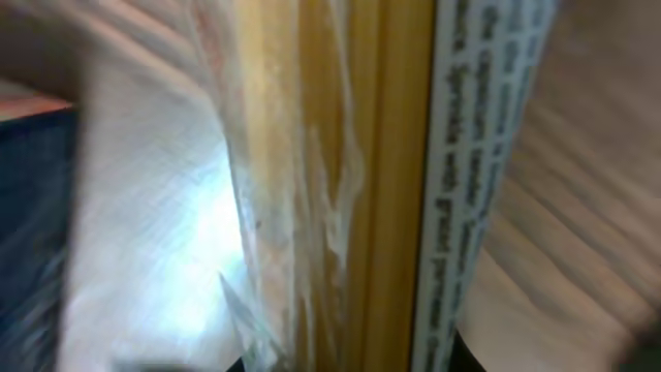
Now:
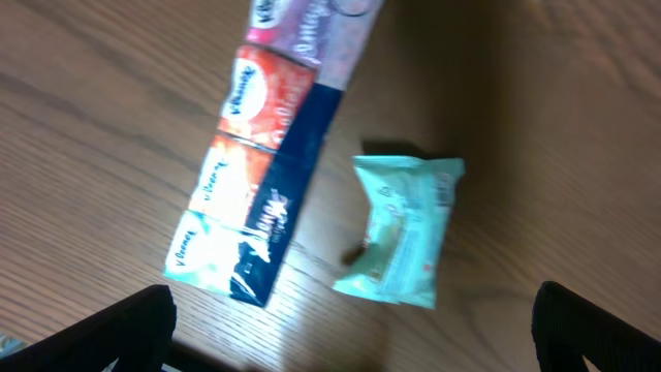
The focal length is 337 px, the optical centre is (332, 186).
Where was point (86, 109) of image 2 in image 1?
out of view
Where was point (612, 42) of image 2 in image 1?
[513, 245]
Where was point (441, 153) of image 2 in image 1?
out of view
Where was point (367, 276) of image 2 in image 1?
out of view
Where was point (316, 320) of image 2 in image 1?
out of view
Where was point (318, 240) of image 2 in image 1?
out of view
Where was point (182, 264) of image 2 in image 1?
out of view
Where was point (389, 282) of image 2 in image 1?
out of view
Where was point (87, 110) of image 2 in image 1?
out of view
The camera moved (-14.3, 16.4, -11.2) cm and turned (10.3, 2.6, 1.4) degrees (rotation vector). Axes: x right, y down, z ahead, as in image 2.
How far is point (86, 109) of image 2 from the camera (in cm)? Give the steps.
Same point in image 1: out of view, so can't triangulate
Estimated depth: about 25.0 cm
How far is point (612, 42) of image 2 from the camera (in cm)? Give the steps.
Same point in image 1: (513, 245)
Lens distortion: small
With the camera's turn undone = (513, 245) rotated by (-10.3, -2.6, -1.4) degrees = (504, 303)
Parallax in y = 303 - 42 = 261 px
Pixels from centre = 303 - 186 = 117 px
Depth = (focal length * move down - pixels from centre * move ahead) / parallax = (337 * 16.4 - 117 * (-11.2)) / 261 = (5526.8 - (-1310.4)) / 261 = 6837.2 / 261 = 26.2 cm
